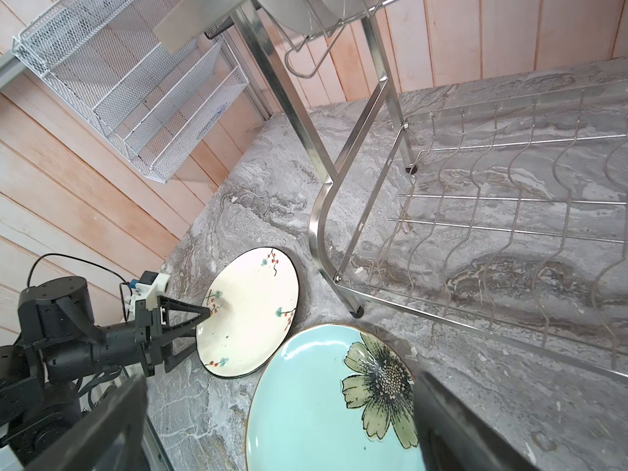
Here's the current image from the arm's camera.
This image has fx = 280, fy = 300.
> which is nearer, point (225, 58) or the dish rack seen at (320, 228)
the dish rack seen at (320, 228)
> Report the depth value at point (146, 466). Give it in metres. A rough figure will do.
~0.36 m
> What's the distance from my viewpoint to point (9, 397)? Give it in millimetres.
~259 mm
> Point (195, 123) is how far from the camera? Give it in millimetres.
~614 mm
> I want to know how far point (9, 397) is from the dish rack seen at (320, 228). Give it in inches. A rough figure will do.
~15 in
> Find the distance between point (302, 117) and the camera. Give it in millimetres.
~232 mm
